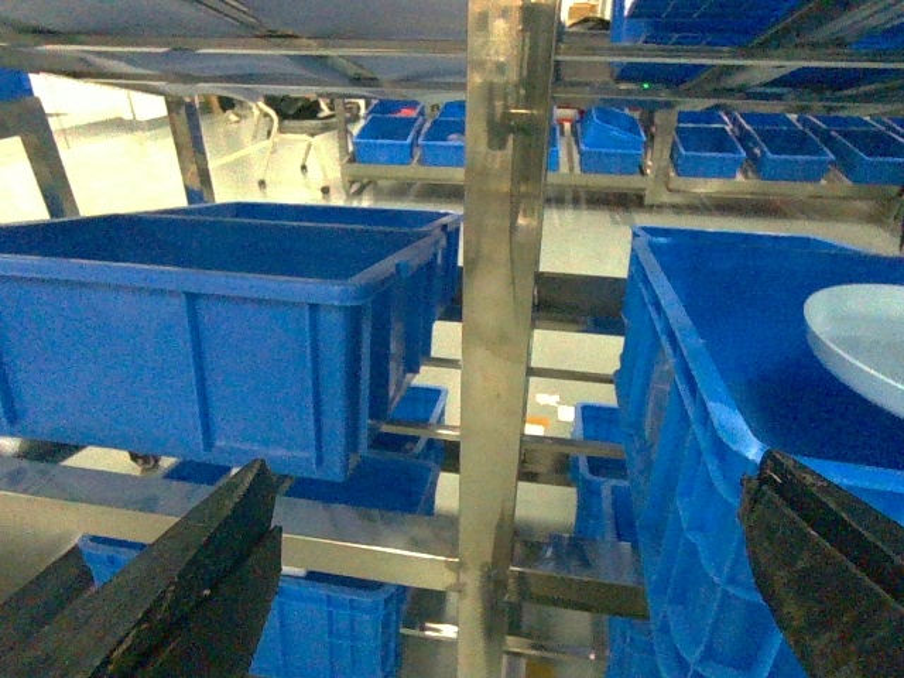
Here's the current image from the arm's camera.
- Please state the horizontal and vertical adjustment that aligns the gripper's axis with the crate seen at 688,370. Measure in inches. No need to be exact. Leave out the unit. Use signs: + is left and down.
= -5, 4
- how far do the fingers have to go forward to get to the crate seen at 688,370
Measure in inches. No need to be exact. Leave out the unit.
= 8
